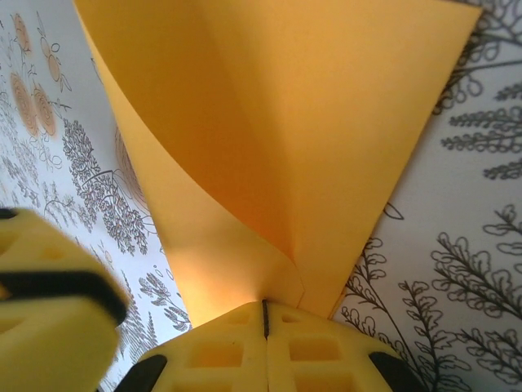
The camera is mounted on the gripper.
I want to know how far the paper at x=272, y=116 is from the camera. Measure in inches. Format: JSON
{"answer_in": 2.7}
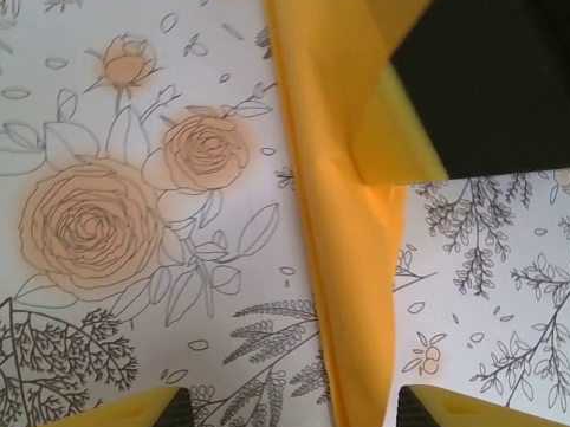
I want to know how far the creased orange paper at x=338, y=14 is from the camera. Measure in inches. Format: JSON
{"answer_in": 6.3}
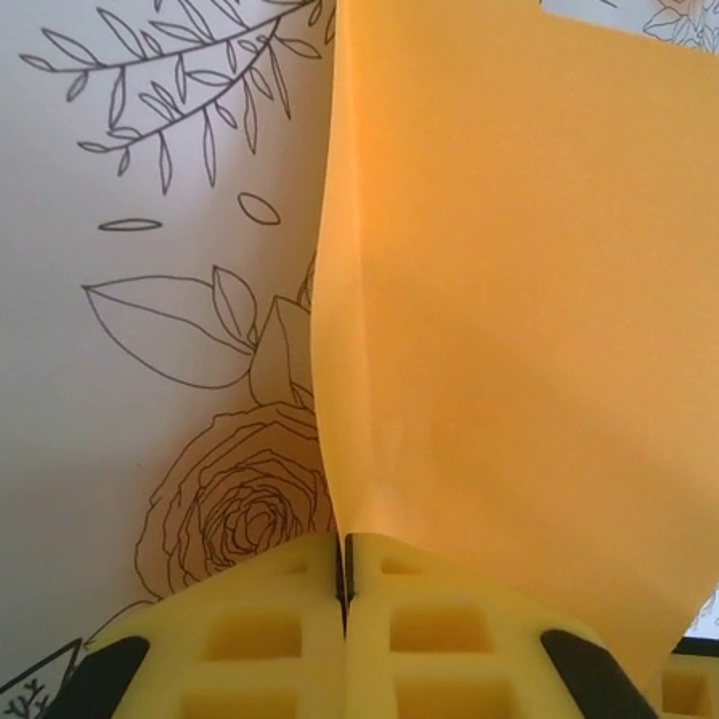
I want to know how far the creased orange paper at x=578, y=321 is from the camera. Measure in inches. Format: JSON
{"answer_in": 4.4}
